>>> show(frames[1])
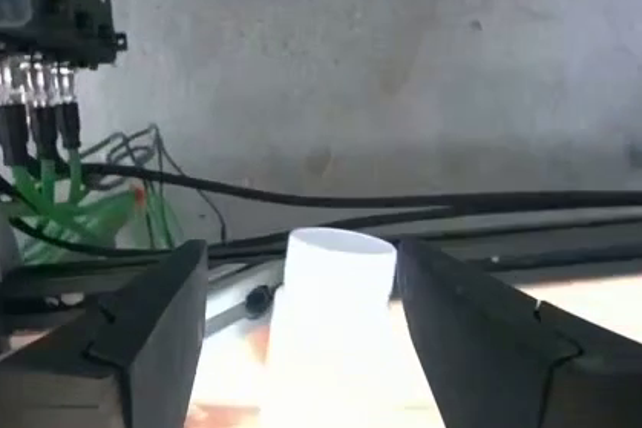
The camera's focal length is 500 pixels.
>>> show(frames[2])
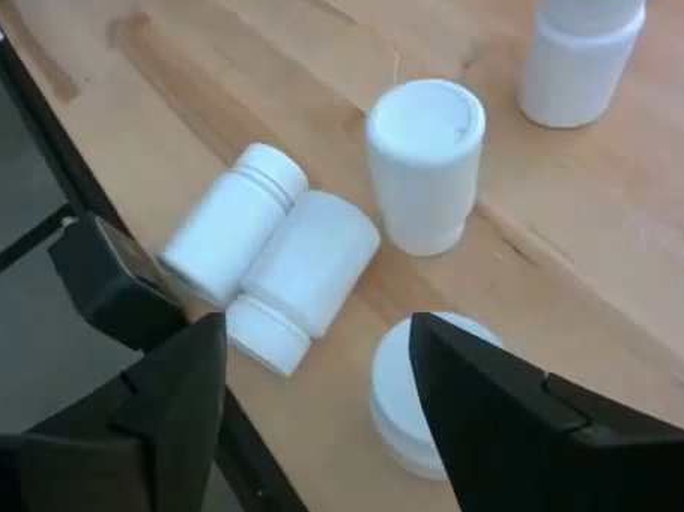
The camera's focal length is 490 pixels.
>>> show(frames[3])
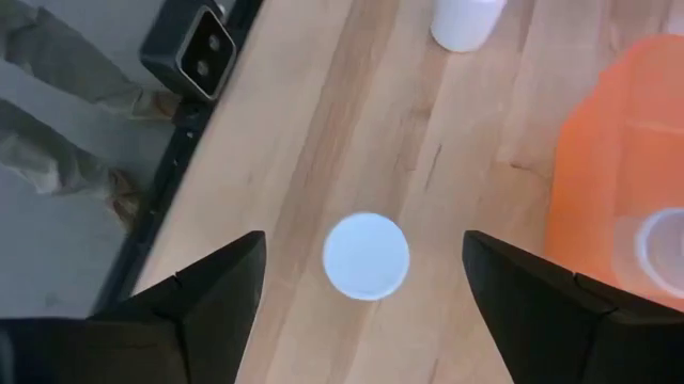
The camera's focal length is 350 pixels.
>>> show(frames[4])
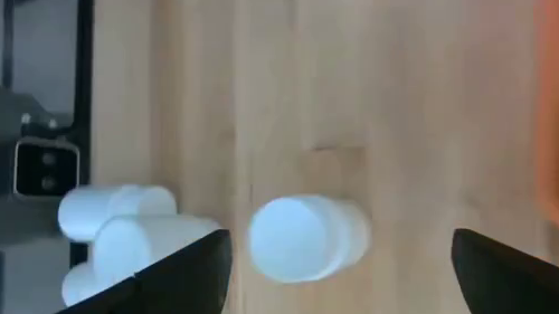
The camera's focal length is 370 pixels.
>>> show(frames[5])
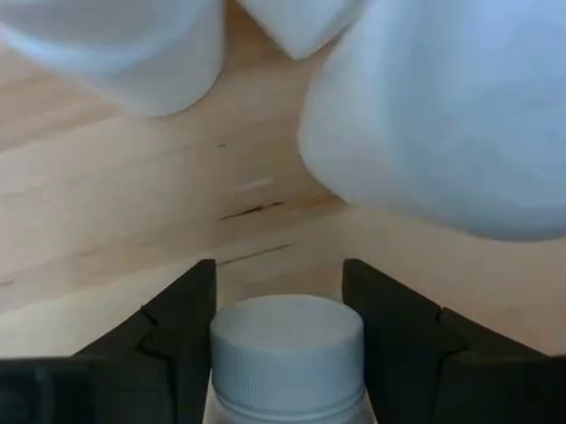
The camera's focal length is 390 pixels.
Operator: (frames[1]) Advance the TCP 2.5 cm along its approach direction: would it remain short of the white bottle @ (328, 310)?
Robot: Yes
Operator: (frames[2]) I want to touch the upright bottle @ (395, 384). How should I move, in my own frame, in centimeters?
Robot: 2.7 cm to the right; 3.8 cm down; 3.8 cm forward
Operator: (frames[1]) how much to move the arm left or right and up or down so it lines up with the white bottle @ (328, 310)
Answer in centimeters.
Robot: 1.0 cm to the right; 4.3 cm down
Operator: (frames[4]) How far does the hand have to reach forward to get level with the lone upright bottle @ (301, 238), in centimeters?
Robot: 3.5 cm
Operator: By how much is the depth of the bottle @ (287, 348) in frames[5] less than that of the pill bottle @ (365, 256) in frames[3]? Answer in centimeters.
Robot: 6.7 cm
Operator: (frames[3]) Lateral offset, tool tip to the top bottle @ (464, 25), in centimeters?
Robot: 6.5 cm to the right
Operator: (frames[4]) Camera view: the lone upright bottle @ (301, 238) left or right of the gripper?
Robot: Left
